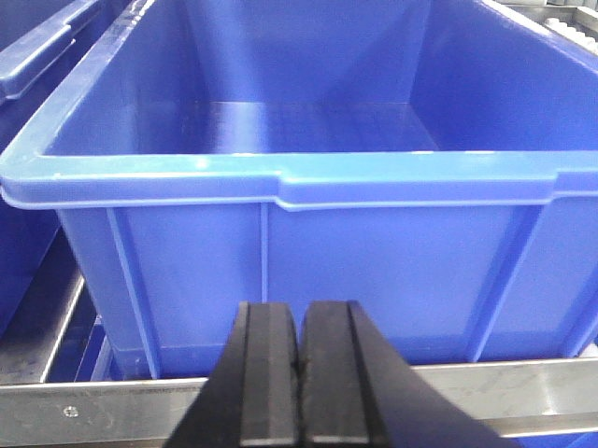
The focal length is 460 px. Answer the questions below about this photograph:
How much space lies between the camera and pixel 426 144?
21.98 inches

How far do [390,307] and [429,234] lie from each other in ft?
0.188

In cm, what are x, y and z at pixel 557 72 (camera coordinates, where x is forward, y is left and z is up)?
(33.5, -18.6, 9.9)

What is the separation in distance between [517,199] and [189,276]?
0.161 meters

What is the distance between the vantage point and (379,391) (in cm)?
7.6

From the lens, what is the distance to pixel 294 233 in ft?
0.718

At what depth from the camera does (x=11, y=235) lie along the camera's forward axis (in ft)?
1.002

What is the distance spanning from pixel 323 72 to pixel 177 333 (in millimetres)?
454

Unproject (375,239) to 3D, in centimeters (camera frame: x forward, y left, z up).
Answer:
(22.6, -3.8, -1.5)

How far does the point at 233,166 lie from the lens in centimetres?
19.3

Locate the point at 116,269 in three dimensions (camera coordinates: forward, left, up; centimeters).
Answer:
(22.9, 9.0, -3.0)

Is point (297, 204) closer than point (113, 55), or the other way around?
point (297, 204)

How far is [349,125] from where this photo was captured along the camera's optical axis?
1.969ft

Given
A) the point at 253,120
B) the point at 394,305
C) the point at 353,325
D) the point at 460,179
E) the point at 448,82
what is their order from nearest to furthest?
the point at 353,325, the point at 460,179, the point at 394,305, the point at 448,82, the point at 253,120

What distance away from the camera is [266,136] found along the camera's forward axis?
568 mm

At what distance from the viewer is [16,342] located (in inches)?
11.85

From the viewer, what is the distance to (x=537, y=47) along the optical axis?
0.358 m

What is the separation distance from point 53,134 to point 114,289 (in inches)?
3.27

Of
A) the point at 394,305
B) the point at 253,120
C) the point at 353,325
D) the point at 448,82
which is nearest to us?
the point at 353,325

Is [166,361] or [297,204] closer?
[297,204]

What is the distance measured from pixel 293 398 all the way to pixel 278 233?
0.142 metres

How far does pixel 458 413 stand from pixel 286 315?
4.3 cm
